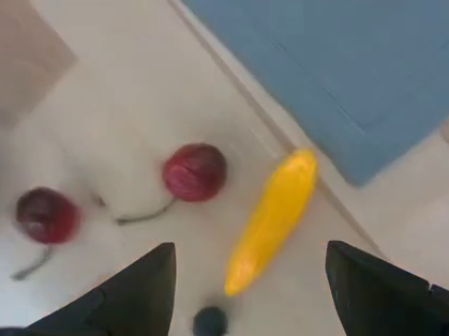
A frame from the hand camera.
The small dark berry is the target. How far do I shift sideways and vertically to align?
Move the gripper 1.4 cm left and 4.4 cm down.

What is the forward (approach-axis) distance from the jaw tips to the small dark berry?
Around 1.9 cm forward.

